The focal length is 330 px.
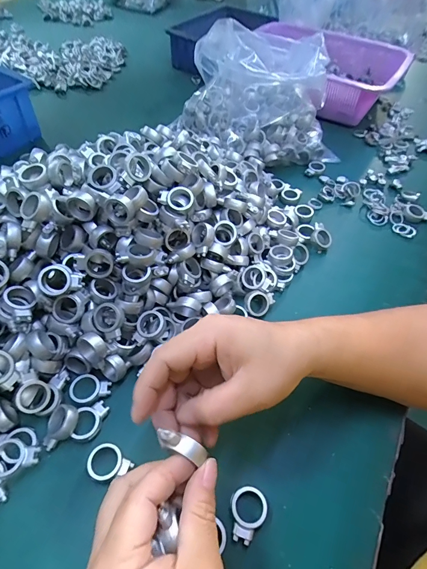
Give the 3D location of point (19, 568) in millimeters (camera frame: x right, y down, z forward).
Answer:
(-130, 190, 223)

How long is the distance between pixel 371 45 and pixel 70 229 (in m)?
0.637

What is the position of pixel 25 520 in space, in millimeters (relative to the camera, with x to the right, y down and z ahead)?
(-133, 167, 236)

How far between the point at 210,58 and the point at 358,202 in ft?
0.903

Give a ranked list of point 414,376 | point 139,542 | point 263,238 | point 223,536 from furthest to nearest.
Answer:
1. point 263,238
2. point 414,376
3. point 223,536
4. point 139,542

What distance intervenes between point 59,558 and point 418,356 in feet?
0.960

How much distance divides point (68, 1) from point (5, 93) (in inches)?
26.52

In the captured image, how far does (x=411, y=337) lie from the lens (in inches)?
9.93

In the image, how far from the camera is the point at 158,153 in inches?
13.55

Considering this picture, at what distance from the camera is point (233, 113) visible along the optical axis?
482 millimetres

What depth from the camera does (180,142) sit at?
38.9cm

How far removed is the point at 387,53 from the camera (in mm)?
596

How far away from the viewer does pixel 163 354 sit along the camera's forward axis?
20.6 centimetres

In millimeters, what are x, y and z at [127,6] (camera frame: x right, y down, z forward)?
(-242, -785, 942)

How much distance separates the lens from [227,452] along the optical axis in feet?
0.887

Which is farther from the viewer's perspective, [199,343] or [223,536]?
[223,536]

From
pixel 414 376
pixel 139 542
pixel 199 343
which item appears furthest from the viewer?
pixel 414 376

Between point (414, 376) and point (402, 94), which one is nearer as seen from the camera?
point (414, 376)

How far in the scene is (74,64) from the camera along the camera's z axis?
0.684m

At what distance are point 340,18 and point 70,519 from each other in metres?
0.917

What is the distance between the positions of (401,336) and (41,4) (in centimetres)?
120.3

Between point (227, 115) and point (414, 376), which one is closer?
point (414, 376)

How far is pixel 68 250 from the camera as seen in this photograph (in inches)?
12.14
